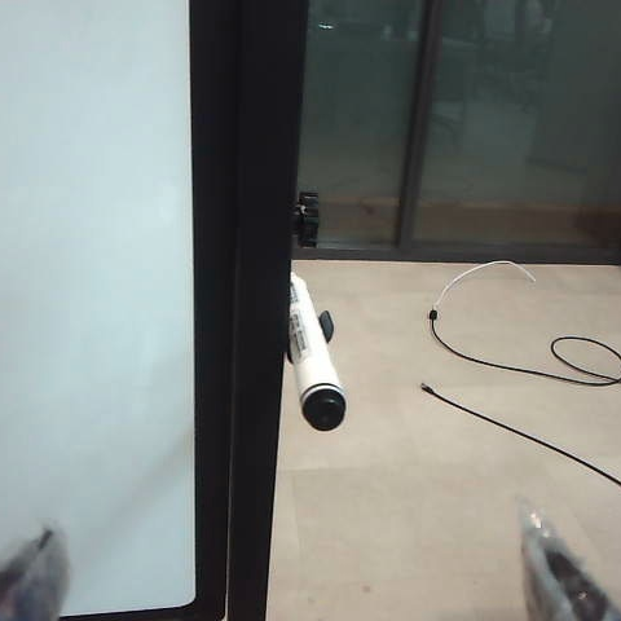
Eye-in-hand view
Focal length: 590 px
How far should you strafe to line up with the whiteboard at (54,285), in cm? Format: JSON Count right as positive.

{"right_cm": -10.3}

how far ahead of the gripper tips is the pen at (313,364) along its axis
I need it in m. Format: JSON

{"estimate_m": 0.109}

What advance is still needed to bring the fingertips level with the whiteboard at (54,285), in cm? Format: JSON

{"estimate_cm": 12.9}

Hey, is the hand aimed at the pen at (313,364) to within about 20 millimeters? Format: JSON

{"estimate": false}

